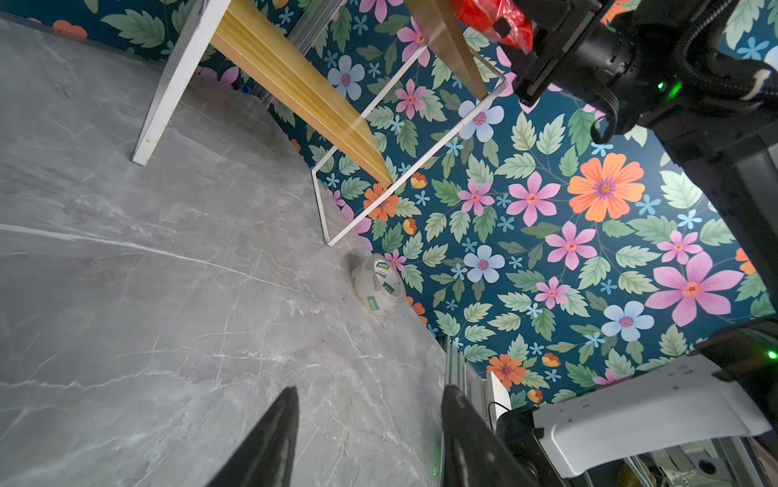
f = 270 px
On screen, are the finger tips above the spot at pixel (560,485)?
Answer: yes
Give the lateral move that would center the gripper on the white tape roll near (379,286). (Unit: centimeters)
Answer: 1.4 cm to the right
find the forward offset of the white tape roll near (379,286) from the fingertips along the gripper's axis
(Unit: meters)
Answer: 0.332 m
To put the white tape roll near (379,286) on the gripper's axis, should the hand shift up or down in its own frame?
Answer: down
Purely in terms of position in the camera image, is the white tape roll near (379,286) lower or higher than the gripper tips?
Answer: higher
